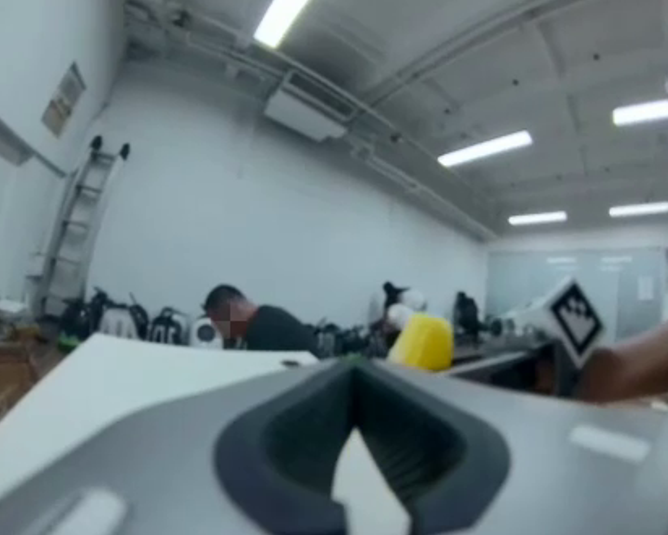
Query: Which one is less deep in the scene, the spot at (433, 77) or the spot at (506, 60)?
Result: That's the spot at (506, 60).
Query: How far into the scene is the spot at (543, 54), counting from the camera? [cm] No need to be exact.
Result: Roughly 154 cm from the viewpoint.
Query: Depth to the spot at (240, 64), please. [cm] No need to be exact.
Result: Around 206 cm.
